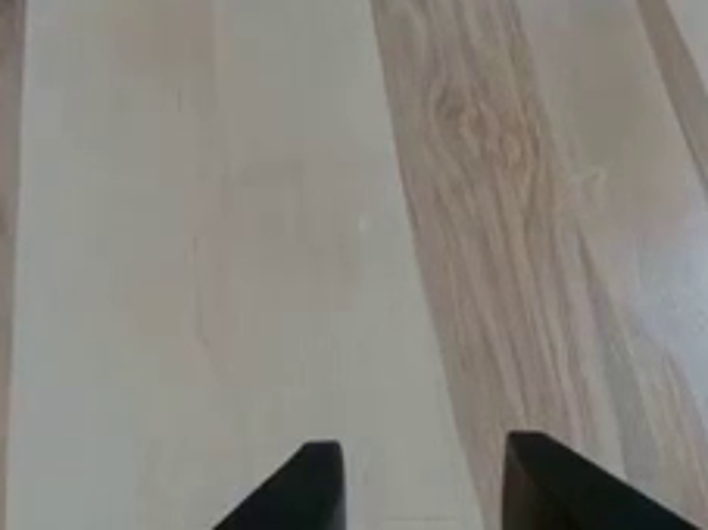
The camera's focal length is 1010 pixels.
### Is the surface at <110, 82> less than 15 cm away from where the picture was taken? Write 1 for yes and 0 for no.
0

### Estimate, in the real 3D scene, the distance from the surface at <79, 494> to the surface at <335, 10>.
approximately 14.7 cm

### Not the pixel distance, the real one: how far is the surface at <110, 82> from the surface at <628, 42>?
approximately 15.8 cm

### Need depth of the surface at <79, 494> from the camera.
approximately 18.0 cm

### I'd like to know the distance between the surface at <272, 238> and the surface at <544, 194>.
approximately 7.7 cm

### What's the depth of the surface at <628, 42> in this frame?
approximately 30.6 cm

